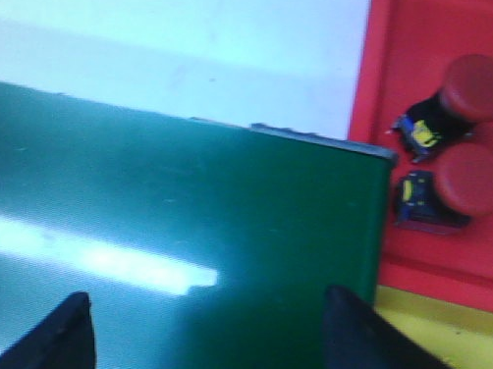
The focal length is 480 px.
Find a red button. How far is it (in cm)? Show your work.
Pixel: (471, 176)
Endpoints: (457, 210), (487, 149)
Size in the image = √((487 − 457)² + (210 − 149)²) = 68 px
True size ≈ 3.5 cm
Depth = focal length × true size ÷ size in the image = 480 × 3.5 ÷ 68 = 24.7 cm
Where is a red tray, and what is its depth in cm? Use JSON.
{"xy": [430, 19], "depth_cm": 35.1}
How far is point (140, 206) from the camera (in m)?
0.254
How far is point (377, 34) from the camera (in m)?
0.317
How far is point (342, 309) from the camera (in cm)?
10.1
